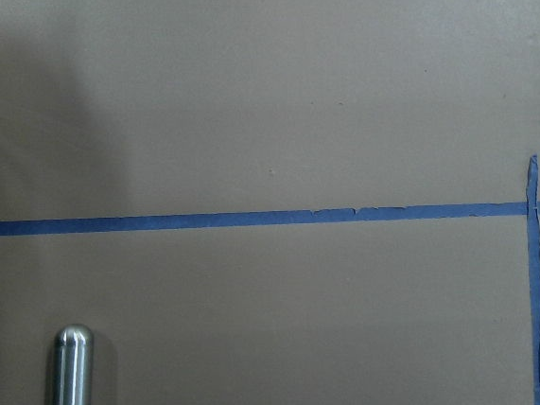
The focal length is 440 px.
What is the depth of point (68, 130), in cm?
30.8
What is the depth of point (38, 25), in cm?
30.7
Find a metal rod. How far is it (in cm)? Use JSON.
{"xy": [72, 376], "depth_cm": 28.8}
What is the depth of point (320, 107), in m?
0.321
